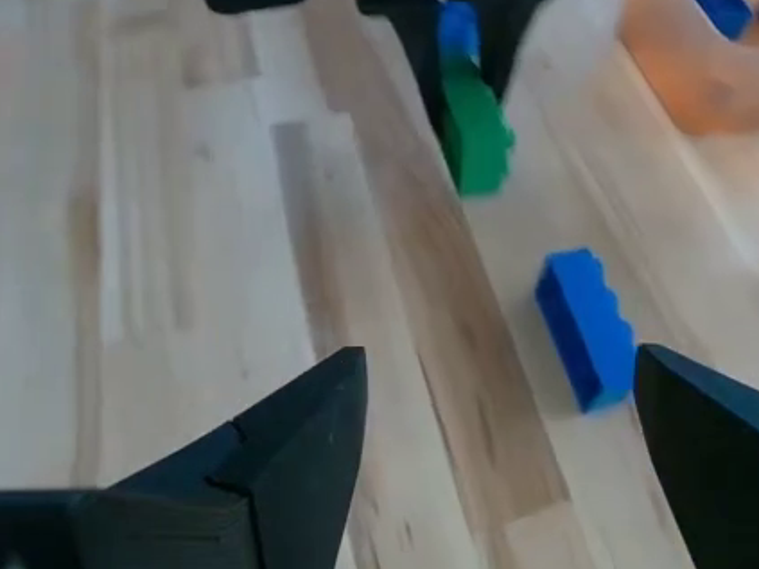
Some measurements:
1. If a cover slid in from the right edge of the image, would the green block at (474, 135) be hidden before or after the blue block at (591, 331)?
after
2. From the viewpoint of someone standing in front of the camera but facing away from the lens, on which side, left or right, does the green block at (474, 135) sit relative to the blue block at (591, 331)?
left
